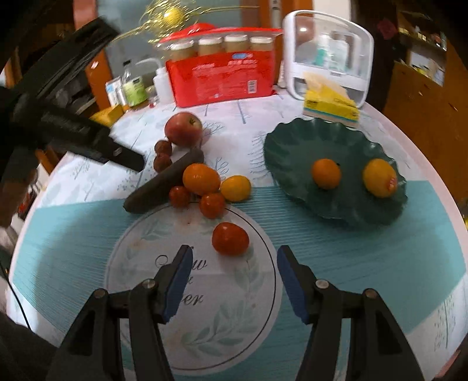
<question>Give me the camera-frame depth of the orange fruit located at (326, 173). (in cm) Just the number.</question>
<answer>19.0</answer>
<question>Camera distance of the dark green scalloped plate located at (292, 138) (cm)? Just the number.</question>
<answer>28.0</answer>
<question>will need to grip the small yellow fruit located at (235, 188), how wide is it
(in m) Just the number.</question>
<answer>0.035</answer>
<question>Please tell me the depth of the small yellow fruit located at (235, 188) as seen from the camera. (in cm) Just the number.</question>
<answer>20.0</answer>
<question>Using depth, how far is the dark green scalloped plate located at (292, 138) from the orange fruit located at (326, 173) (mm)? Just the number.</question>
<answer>118</answer>
